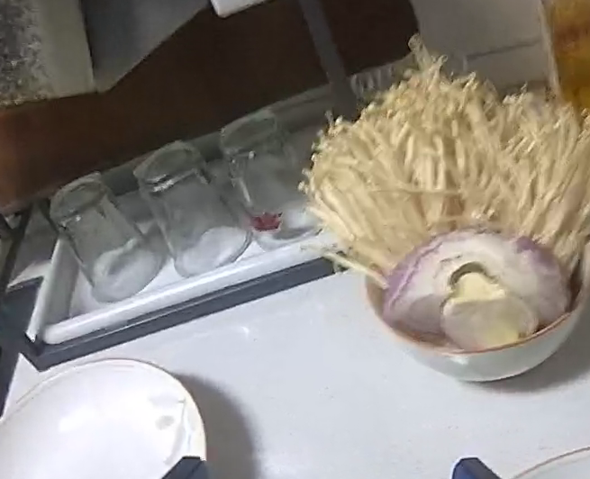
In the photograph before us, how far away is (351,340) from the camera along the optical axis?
0.411 m

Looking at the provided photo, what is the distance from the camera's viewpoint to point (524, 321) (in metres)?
0.286

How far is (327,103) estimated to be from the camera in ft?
1.555

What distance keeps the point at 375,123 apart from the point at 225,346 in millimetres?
187

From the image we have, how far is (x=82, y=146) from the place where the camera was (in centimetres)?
48.4

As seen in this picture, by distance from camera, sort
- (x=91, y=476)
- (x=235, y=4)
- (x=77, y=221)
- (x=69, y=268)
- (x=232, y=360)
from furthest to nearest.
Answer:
(x=69, y=268), (x=77, y=221), (x=232, y=360), (x=91, y=476), (x=235, y=4)

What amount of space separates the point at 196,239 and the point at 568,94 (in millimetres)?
298

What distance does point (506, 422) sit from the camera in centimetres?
33.2

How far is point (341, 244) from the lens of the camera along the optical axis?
1.161 ft

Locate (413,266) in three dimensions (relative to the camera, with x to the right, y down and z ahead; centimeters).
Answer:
(5.4, 1.2, 29.9)

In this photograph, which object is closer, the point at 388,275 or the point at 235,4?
the point at 388,275

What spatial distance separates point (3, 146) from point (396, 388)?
35.2cm

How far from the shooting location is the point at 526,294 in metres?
0.278

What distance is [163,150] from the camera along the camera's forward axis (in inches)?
18.95

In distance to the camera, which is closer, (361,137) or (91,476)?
(361,137)

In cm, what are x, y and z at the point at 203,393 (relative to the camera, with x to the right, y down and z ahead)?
(-6.0, 9.8, 41.9)

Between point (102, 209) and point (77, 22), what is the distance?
0.586 feet

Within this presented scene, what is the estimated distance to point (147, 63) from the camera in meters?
0.442

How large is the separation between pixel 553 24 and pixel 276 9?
19.1 cm

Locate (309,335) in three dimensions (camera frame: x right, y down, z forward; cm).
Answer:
(0.9, 6.1, 42.6)

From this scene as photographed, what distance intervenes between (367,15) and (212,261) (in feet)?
0.697

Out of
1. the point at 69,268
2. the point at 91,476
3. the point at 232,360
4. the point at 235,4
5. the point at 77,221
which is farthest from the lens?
the point at 69,268

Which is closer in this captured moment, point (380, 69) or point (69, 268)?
point (380, 69)
